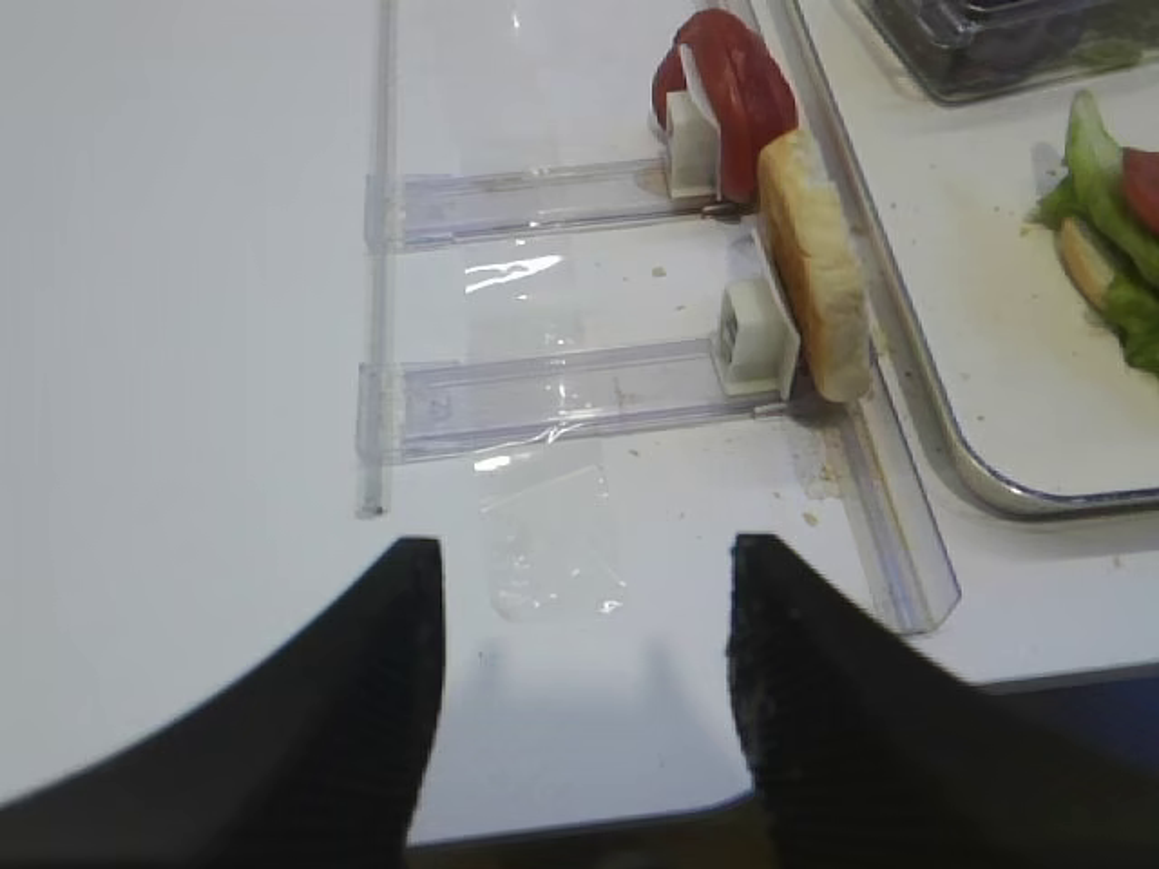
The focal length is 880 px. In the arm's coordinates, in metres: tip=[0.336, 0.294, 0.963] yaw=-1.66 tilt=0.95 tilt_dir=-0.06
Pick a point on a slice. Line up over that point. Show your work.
Slice: pixel (810, 243)
Spot straight below the gripper: (607, 796)
Error right in the picture ≈ 0.061 m
Error up in the picture ≈ 0.132 m
Picture right, in the arm's axes = (cos(yaw), sin(yaw)) = (cos(-1.66), sin(-1.66)) = (-0.089, -0.996)
Picture up, in the arm's axes = (-sin(yaw), cos(yaw)) = (0.996, -0.089)
Move = error right × picture right + error up × picture up = 0.061 × (-0.089, -0.996) + 0.132 × (0.996, -0.089) = (0.126, -0.073) m
Target = tip + move = (0.336, 0.294) + (0.126, -0.073) = (0.462, 0.221) m
Length of the move = √(0.126² + (-0.073)²) = 0.146 m
Lined up before moving (within 0.02 m)? 0.146 ≥ 0.02, so no
